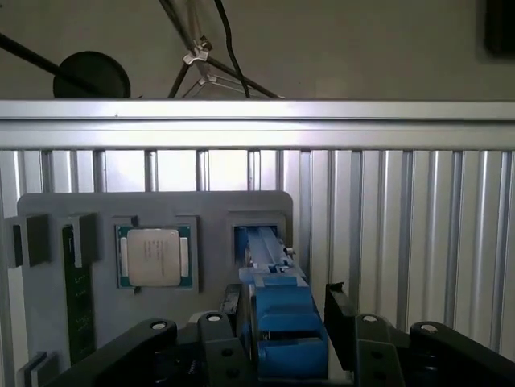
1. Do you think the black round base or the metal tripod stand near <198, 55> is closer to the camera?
The metal tripod stand
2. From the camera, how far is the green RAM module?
0.225 m
